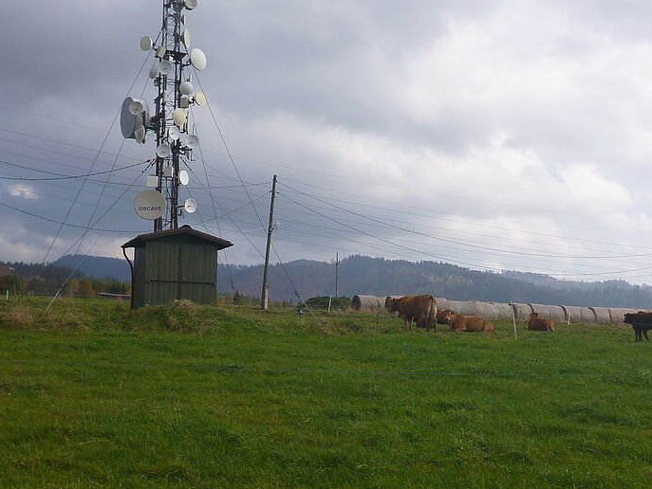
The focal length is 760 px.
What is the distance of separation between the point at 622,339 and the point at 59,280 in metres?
63.1

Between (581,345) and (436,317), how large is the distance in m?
10.6

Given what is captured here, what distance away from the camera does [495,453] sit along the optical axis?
371 inches

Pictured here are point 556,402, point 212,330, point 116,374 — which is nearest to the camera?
point 556,402

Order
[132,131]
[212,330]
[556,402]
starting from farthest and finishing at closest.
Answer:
1. [132,131]
2. [212,330]
3. [556,402]

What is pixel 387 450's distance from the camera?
31.5 feet

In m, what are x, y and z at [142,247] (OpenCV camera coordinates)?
(-7.62, 0.20, 33.25)

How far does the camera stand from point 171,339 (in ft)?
73.3

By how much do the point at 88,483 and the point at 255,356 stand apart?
10.3 m

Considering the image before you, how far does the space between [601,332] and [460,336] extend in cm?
1075

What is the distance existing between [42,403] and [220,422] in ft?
11.0

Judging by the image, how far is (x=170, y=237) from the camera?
33068mm

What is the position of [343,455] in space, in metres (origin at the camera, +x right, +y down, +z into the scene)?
(0.22, 2.62, 9.36)

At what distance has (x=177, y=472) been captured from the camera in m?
8.94

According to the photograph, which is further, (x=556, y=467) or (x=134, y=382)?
(x=134, y=382)

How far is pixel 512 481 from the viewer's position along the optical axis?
8368mm

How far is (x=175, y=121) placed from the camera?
41.1 meters

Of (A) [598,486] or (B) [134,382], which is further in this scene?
(B) [134,382]

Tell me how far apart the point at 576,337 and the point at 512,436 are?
61.9ft

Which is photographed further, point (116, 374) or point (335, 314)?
point (335, 314)

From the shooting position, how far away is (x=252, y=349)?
67.0 ft

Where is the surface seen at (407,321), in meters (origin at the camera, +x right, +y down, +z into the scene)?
(3.58, 3.40, 32.85)

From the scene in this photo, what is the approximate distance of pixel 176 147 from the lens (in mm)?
41777
